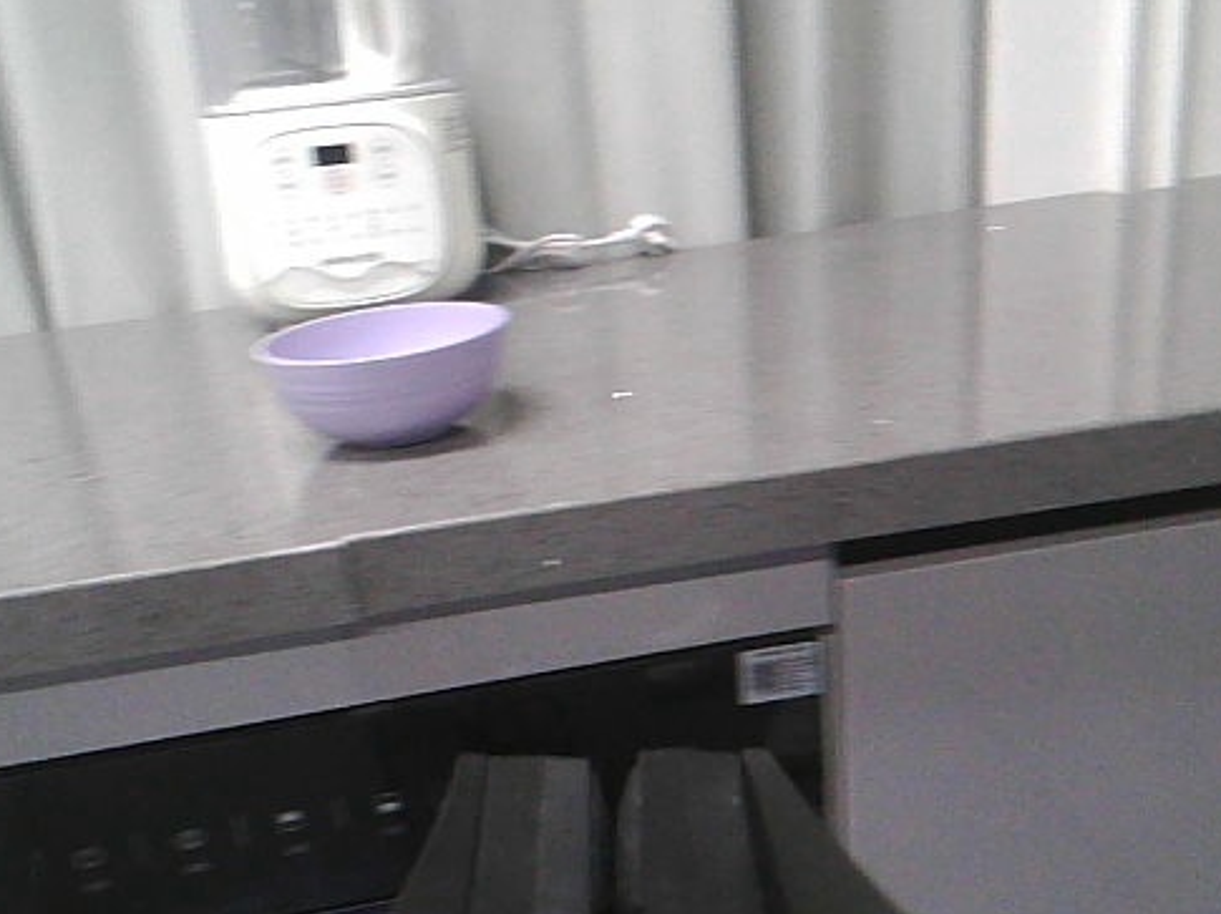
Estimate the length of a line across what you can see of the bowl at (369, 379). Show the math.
Actual span: about 11.4 cm
Opposite edges: (280, 395), (498, 357)
Span in pixels = sqrt((498 - 280)^2 + (395 - 357)^2) = 221 px
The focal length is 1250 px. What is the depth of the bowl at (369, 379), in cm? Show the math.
Distance = focal length * actual span / span in pixels = 1250 * 11.4 / 221 = 64.5 cm
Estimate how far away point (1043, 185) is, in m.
1.20
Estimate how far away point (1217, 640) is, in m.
0.65
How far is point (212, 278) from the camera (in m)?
1.12
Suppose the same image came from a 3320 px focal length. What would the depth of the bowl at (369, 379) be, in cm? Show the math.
Distance = focal length * actual span / span in pixels = 3320 * 11.4 / 221 = 171.3 cm
